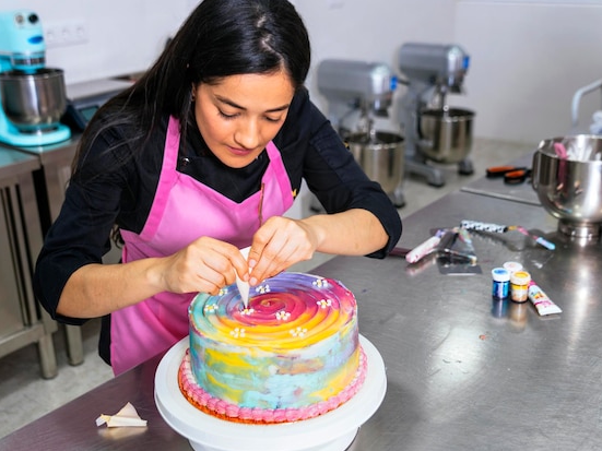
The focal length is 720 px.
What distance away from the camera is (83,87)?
9.95ft

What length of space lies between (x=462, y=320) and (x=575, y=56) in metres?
4.05

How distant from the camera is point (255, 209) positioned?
4.91 ft

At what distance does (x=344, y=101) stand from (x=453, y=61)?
76 centimetres

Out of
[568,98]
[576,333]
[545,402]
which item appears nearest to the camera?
[545,402]

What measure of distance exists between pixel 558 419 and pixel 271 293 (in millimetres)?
482

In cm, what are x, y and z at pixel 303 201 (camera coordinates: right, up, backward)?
(1, 14, -416)

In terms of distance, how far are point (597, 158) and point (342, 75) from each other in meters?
2.08

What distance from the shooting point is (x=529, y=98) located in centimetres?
515

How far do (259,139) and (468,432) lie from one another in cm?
57

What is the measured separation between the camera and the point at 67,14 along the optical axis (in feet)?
9.55

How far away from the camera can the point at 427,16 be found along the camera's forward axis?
16.2ft

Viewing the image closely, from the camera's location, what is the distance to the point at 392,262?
164cm

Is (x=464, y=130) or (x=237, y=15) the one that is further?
(x=464, y=130)

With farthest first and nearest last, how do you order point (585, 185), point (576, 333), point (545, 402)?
point (585, 185), point (576, 333), point (545, 402)

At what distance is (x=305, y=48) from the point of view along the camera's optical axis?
4.21 feet

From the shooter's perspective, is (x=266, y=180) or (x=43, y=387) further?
(x=43, y=387)

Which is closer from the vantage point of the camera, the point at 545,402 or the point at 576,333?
the point at 545,402

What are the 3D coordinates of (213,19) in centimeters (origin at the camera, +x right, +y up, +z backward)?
(-14, 34, -120)

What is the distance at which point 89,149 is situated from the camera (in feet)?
4.26

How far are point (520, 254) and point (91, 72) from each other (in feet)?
6.91

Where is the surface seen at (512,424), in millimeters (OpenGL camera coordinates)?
(317, -297, -1081)

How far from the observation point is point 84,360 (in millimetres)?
2763
